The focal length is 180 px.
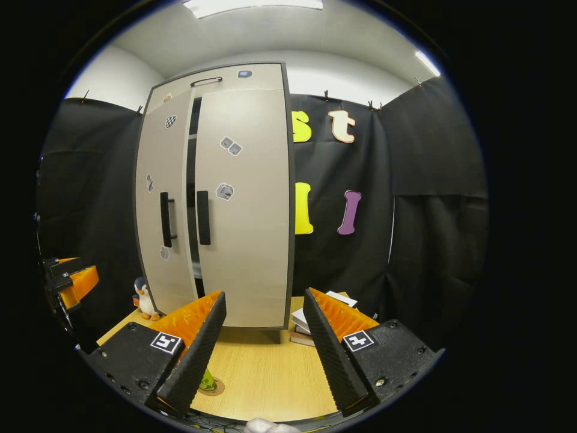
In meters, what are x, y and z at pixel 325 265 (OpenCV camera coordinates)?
(0.250, 0.355, 1.137)

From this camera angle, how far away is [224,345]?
46.5cm

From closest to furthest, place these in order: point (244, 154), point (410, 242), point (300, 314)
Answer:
point (244, 154), point (300, 314), point (410, 242)

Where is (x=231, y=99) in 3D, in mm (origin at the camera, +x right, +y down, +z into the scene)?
(-141, -390, 390)

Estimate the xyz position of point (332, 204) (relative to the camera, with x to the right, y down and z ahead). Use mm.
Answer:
(278, -85, 1113)

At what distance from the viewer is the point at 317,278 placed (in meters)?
1.136

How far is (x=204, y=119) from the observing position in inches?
14.85

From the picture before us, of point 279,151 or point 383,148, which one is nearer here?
point 279,151

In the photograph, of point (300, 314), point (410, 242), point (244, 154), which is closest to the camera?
point (244, 154)

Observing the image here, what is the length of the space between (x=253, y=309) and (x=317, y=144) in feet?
3.535

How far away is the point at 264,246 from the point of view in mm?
450

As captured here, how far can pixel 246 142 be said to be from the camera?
1.363 ft

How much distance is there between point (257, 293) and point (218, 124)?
531 mm

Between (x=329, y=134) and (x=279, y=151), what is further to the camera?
(x=329, y=134)

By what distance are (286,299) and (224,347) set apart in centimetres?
34.0

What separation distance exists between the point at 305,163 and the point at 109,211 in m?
1.309

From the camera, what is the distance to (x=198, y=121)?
1.228 ft

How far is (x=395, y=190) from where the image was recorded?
3.829 ft

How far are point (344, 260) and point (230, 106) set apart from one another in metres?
1.155

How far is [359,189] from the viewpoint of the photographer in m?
1.145

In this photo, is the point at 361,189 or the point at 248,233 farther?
the point at 361,189

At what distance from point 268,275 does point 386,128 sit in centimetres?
147.0

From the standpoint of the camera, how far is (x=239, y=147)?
0.412m
